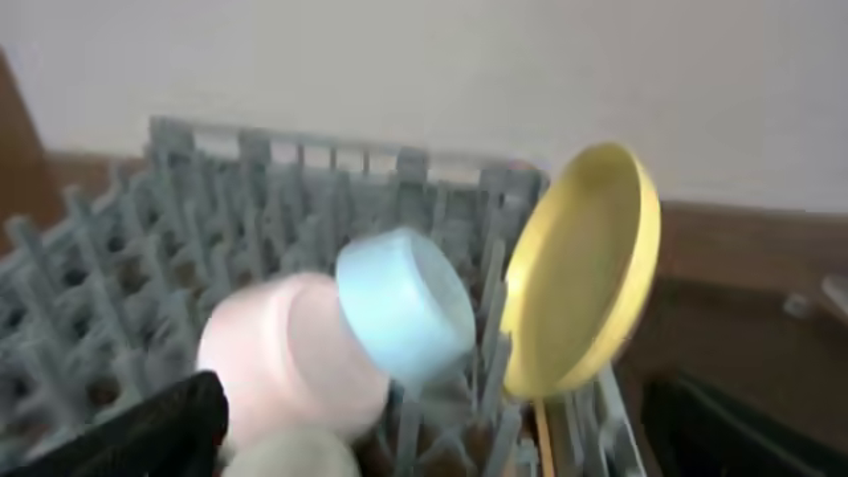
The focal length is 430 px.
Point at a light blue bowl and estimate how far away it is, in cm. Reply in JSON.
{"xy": [407, 310], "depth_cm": 25.6}
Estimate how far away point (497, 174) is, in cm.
48.9
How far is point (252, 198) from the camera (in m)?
0.52
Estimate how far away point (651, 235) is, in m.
0.23
